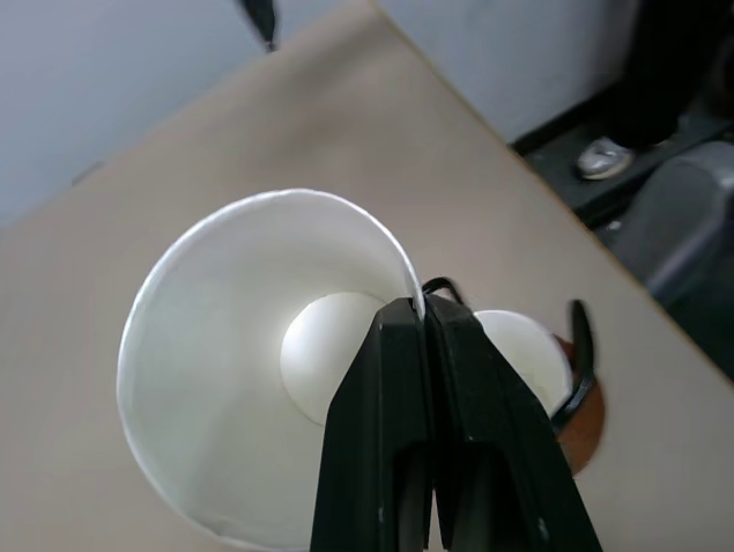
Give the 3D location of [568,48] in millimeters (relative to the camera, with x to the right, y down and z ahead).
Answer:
(403, -457, 903)

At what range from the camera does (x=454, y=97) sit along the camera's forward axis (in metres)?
0.43

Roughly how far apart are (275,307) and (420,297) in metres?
0.07

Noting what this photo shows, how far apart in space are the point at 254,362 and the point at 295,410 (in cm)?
2.2

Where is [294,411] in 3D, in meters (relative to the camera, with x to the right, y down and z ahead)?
(-0.023, 0.043, 0.146)

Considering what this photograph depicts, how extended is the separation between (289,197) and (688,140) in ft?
3.87

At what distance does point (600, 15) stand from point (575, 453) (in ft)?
3.03

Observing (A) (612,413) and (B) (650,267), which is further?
(B) (650,267)

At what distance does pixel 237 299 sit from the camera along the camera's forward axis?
12.5 cm

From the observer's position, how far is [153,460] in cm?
8.8

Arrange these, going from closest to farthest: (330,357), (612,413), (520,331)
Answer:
(330,357), (520,331), (612,413)

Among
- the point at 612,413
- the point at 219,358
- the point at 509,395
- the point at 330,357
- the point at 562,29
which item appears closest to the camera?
the point at 509,395

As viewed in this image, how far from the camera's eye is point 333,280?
0.473 ft

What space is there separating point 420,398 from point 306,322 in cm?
9.3

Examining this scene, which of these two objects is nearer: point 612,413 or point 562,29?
point 612,413

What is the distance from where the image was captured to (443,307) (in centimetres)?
8.4

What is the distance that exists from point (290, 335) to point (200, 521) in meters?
0.07

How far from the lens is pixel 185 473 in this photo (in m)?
0.09

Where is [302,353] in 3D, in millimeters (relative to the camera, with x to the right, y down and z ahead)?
(-21, 26, 152)

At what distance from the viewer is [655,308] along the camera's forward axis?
0.29 m

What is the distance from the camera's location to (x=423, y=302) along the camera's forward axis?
0.288 ft

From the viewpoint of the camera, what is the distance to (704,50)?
83.6 centimetres

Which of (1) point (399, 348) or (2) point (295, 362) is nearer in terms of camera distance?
(1) point (399, 348)
